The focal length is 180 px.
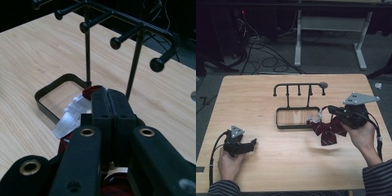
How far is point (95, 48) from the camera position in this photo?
0.49 meters

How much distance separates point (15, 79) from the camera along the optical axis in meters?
0.40

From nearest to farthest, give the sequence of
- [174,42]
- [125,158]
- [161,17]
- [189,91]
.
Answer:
[125,158]
[174,42]
[189,91]
[161,17]

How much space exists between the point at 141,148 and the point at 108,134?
20 millimetres

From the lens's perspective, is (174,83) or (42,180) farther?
(174,83)

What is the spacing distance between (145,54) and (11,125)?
1.236 ft

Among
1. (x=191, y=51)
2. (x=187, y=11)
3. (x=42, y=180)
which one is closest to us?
(x=42, y=180)

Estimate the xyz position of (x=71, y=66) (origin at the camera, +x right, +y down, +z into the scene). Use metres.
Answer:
(-0.066, -0.078, 0.439)

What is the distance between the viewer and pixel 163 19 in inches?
70.72

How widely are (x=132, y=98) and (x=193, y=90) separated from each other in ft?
0.47

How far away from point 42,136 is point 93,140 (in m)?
0.26

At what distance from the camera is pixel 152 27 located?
19.4 cm

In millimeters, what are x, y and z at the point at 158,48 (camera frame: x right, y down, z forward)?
(562, -457, 1658)

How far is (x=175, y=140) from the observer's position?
12.55 inches

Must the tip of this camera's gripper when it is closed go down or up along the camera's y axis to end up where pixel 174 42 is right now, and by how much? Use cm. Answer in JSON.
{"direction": "up", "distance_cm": 6.0}

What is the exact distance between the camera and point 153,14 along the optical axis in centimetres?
176.0

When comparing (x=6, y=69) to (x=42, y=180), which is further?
(x=6, y=69)

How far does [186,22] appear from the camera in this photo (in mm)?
1472

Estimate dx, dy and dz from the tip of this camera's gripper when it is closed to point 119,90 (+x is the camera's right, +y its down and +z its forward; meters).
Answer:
(0.043, -0.024, 0.282)

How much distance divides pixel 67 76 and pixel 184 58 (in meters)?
1.50

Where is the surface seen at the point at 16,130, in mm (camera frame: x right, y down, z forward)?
(-146, 58, 314)

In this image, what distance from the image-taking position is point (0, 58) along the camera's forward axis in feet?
1.46

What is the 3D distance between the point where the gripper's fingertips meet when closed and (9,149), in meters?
0.25

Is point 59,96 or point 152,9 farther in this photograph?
point 152,9

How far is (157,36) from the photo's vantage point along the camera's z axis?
1794mm

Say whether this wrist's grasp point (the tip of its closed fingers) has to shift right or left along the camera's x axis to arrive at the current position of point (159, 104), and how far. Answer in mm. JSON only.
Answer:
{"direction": "right", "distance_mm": 123}
